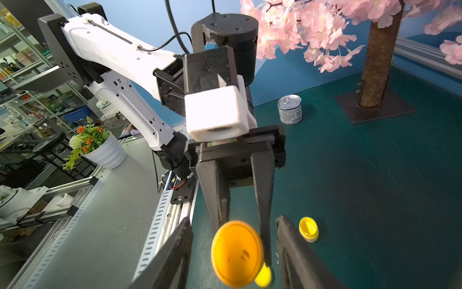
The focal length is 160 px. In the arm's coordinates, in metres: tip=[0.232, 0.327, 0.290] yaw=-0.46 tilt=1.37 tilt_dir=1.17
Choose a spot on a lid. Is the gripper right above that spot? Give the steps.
Lid: pixel (236, 245)
Spot straight below the gripper: (238, 236)
Gap right in the picture ≈ -0.001 m
Gap up in the picture ≈ -0.004 m
Picture right, in the arm's axes = (cos(yaw), sin(yaw)) = (cos(-0.46), sin(-0.46)) = (0.896, -0.444)
Picture up, in the arm's axes = (-sin(yaw), cos(yaw)) = (0.444, 0.896)
Move = gap right × picture right + gap up × picture up = -0.001 × (0.896, -0.444) + (-0.004) × (0.444, 0.896) = (-0.003, -0.003) m
Target = tip + move = (0.232, 0.327) + (-0.003, -0.003) = (0.229, 0.324) m
Length of the move = √((-0.003)² + (-0.003)²) = 0.004 m
Lined up (within 0.02 m)? 0.004 < 0.02, so yes
